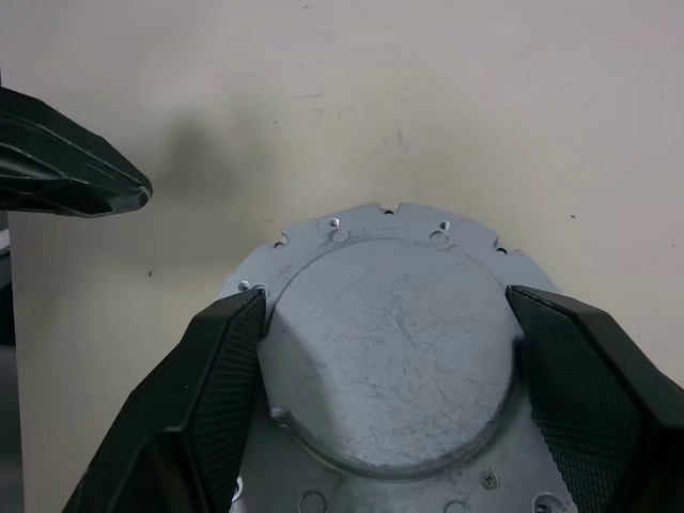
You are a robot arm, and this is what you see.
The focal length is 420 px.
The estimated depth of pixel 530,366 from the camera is 8.6 centimetres.
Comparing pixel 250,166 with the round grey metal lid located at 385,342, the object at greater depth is pixel 250,166.
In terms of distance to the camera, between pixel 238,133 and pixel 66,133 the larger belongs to pixel 238,133.
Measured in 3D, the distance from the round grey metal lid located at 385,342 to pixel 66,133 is 10.3 centimetres.
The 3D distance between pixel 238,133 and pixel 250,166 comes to 2.1 centimetres.
